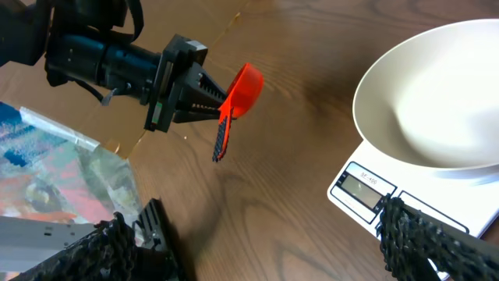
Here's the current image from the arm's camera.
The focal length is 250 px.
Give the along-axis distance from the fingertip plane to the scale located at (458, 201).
13.4 cm or so.

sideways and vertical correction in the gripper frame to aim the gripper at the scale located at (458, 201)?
It's 21.2 cm to the right and 9.1 cm down.

